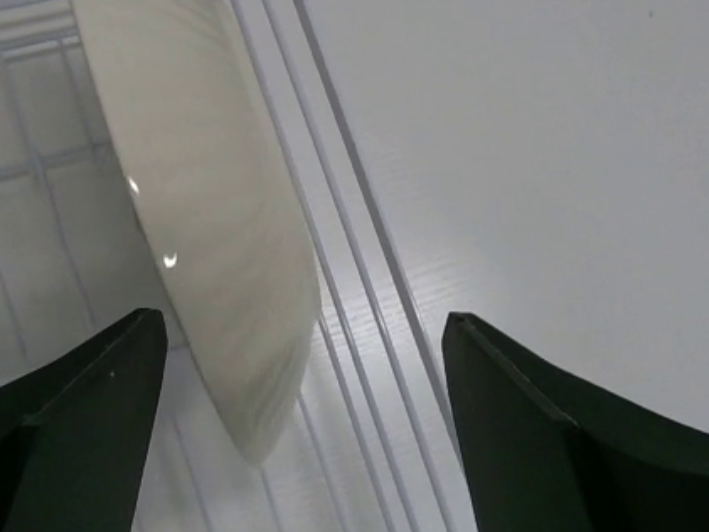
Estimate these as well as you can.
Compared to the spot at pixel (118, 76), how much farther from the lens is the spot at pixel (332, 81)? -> around 24.3 centimetres
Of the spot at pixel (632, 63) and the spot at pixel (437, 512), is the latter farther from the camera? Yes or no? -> no
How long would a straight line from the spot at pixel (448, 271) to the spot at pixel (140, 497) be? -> around 20.3 centimetres
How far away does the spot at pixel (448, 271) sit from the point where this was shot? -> around 38.6 centimetres
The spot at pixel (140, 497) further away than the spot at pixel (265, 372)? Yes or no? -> yes
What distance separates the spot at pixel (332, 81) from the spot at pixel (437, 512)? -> around 24.7 centimetres
